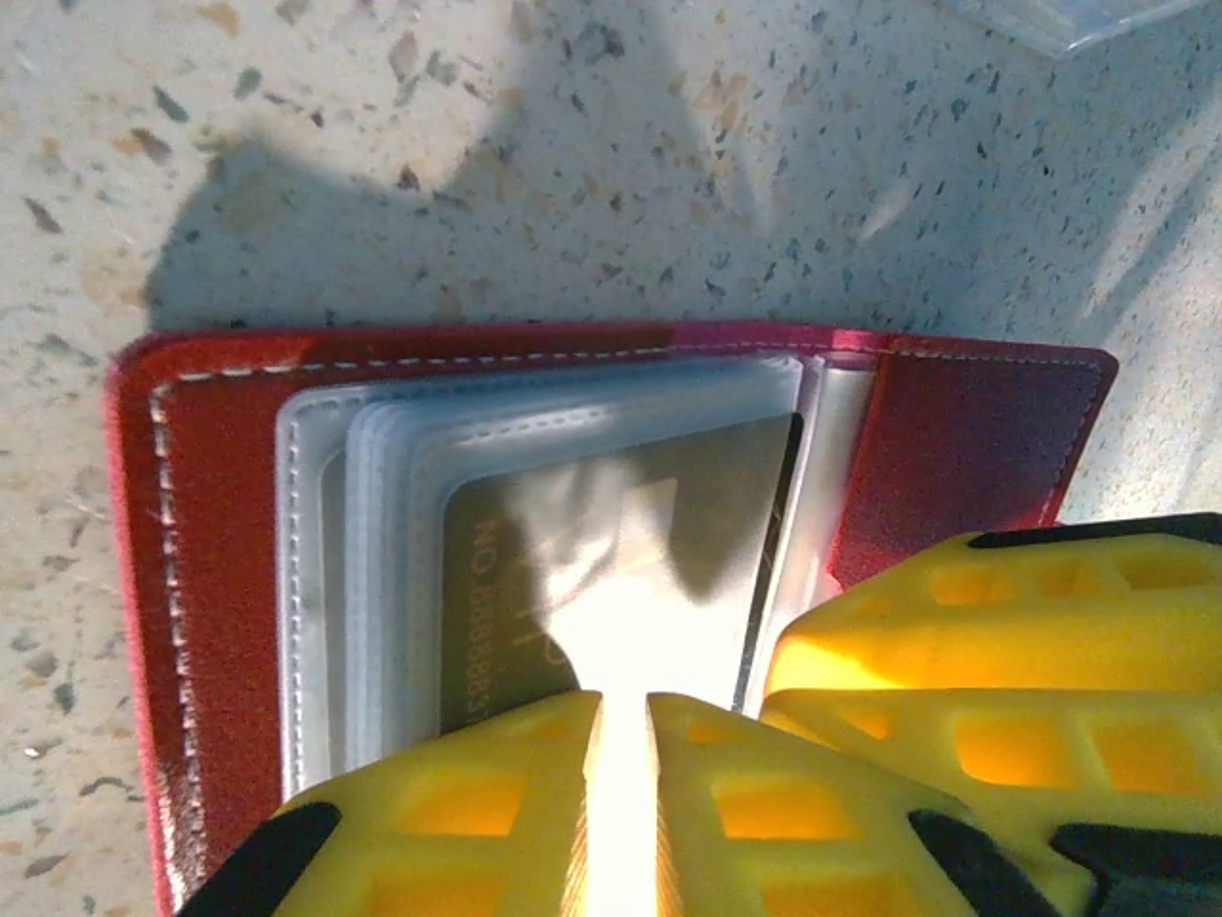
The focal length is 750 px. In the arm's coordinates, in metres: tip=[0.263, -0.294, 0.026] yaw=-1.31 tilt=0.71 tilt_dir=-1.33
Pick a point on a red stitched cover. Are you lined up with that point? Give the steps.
Red stitched cover: pixel (974, 438)
Going straight down, the gripper lands at: (602, 713)
Offset right in the picture ≈ 0.092 m
Offset up in the picture ≈ 0.010 m
Picture right, in the arm's axes = (cos(yaw), sin(yaw)) = (cos(-1.31), sin(-1.31)) = (0.258, -0.966)
Picture up, in the arm's axes = (-sin(yaw), cos(yaw)) = (0.966, 0.258)
Move = offset right × picture right + offset up × picture up = 0.092 × (0.258, -0.966) + 0.010 × (0.966, 0.258) = (0.033, -0.086) m
New position = tip + move = (0.263, -0.294) + (0.033, -0.086) = (0.296, -0.380) m
Distance to move = √(0.033² + (-0.086)²) = 0.092 m
Lined up (within 0.02 m)? 0.092 ≥ 0.02, so no
